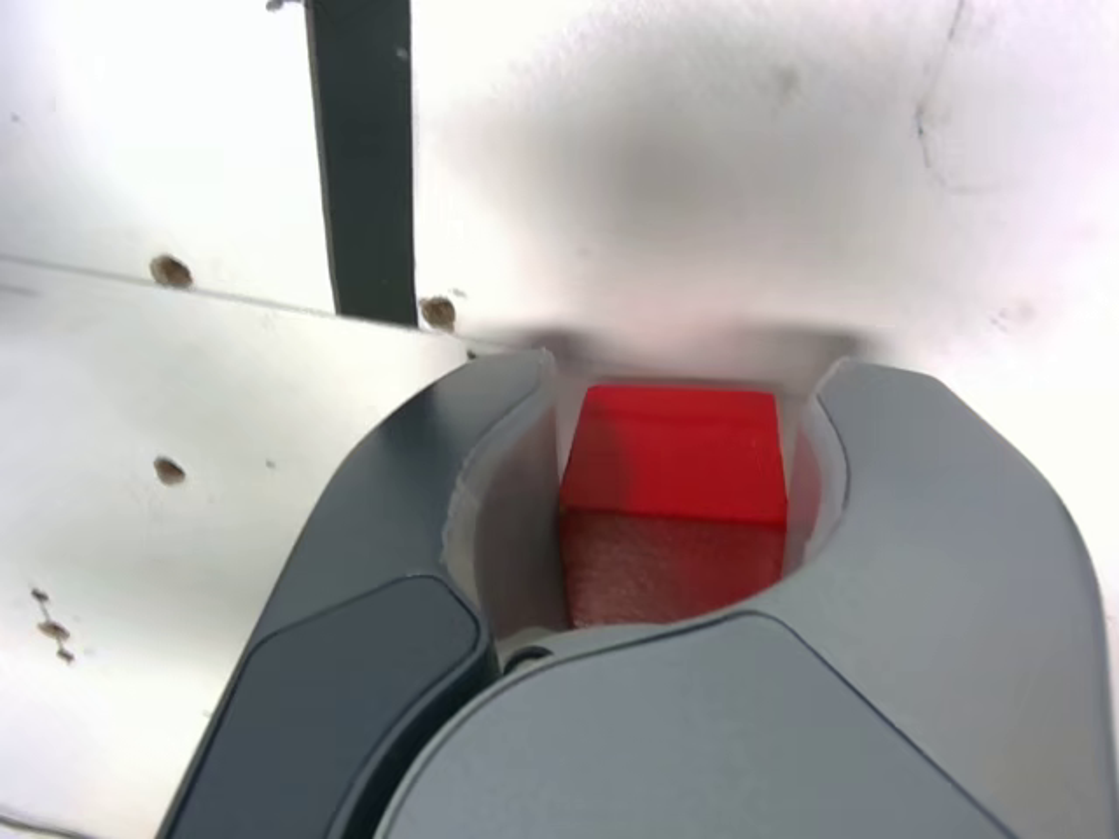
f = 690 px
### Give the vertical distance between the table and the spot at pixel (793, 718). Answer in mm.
104

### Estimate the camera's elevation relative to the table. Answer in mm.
137

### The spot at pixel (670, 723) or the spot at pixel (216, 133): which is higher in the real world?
spot at pixel (670, 723)

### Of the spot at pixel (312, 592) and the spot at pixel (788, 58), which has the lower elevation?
spot at pixel (788, 58)

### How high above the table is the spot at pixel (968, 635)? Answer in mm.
95

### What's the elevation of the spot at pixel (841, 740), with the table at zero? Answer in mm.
106

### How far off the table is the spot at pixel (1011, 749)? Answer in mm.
105

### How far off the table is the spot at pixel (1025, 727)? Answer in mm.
103

